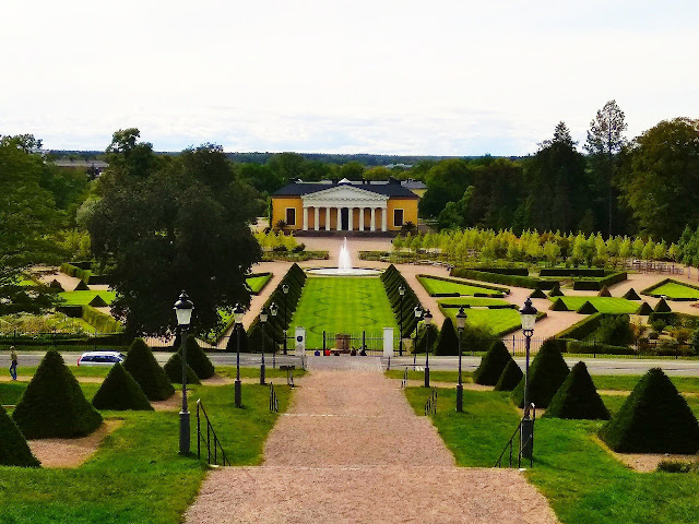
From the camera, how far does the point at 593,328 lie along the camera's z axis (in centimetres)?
4678

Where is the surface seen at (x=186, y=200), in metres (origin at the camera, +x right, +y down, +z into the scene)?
(-7.35, -2.78, 39.97)

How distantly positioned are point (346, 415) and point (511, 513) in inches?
470

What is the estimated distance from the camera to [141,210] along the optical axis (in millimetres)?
40562

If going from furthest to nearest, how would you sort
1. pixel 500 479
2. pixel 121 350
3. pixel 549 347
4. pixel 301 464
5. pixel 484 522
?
1. pixel 121 350
2. pixel 549 347
3. pixel 301 464
4. pixel 500 479
5. pixel 484 522

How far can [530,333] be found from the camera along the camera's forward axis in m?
20.0

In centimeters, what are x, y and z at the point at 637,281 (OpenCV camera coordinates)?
(2402, 160, 7412)

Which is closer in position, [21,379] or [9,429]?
[9,429]

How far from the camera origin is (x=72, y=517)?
1270 centimetres

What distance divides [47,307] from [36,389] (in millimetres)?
10781

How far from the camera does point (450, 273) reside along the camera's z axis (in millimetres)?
77688

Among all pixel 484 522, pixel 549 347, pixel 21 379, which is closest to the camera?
pixel 484 522

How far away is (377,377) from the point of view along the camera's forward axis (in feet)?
114

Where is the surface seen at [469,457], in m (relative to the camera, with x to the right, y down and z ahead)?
(2.66, 4.37, 19.78)

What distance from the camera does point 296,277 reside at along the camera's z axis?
6688 centimetres

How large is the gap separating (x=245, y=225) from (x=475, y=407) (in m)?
19.9

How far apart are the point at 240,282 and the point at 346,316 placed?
44.5 feet

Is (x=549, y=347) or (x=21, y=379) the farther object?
(x=21, y=379)

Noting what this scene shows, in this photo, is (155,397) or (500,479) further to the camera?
(155,397)

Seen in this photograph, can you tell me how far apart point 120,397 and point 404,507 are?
460 inches

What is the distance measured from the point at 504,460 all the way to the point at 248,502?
7546 mm

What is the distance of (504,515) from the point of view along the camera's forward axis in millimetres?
13633

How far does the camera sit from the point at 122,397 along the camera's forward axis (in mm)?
23391
